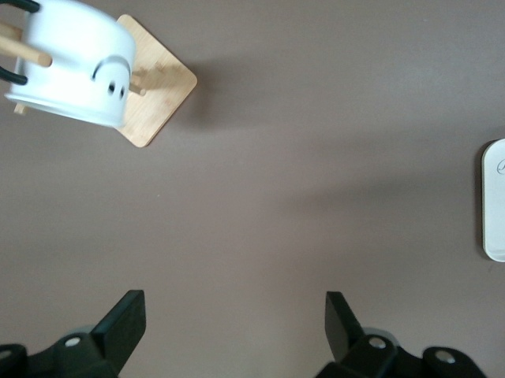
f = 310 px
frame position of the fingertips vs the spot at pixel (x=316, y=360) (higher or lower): higher
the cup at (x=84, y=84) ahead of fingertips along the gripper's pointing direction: 10.0 centimeters
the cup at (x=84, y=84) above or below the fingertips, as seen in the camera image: above
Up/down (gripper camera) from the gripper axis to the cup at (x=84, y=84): up
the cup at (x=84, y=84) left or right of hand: left
